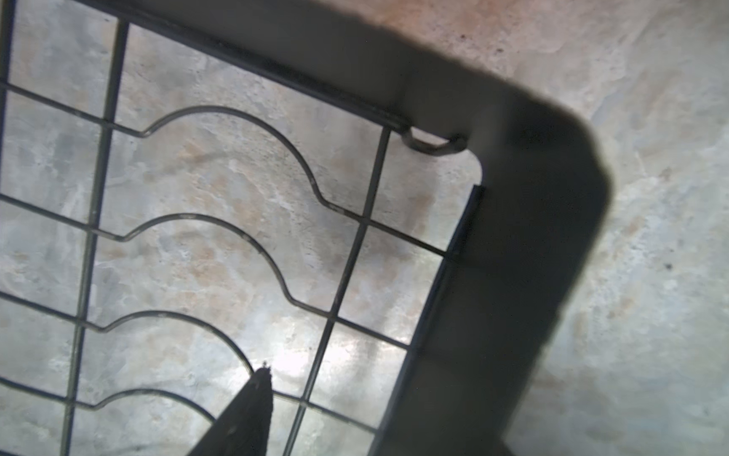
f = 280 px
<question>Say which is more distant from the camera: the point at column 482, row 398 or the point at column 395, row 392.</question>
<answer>point at column 395, row 392</answer>
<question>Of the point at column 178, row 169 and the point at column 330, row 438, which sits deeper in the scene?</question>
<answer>point at column 330, row 438</answer>
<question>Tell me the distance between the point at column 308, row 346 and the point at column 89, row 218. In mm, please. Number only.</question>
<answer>112</answer>
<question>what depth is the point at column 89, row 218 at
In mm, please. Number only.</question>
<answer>119</answer>
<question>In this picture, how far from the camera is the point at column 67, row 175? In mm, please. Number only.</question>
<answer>115</answer>
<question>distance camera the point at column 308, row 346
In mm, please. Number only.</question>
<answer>134</answer>
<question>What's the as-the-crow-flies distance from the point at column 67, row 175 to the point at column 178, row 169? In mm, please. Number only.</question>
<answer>49</answer>
